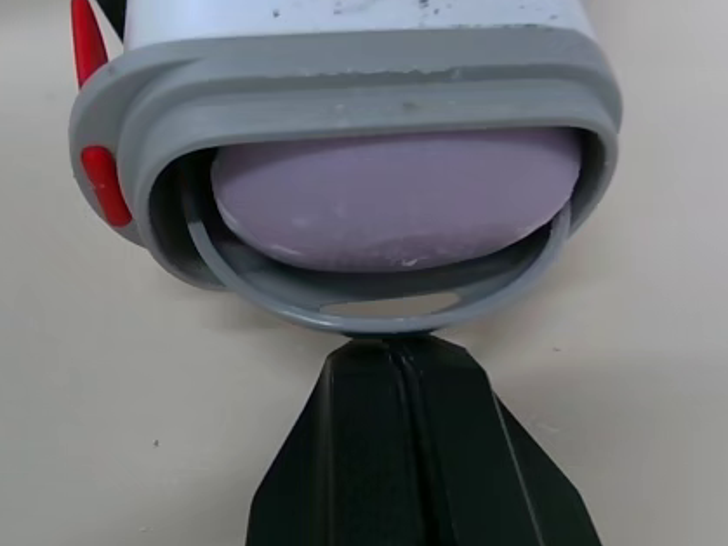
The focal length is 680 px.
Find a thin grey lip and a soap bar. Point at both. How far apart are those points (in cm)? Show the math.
Thin grey lip: at (374, 296), depth ≈ 8.6 cm
Soap bar: at (391, 199), depth ≈ 7.8 cm
Gap across the image ≈ 1.1 cm
Depth gap = 8.6 − 7.8 = 0.8 cm
Distance = √(gap across the image² + depth gap²) = √(1.1² + 0.8²) = 1.4 cm
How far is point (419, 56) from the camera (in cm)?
7.6
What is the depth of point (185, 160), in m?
0.084
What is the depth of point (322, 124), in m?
0.073
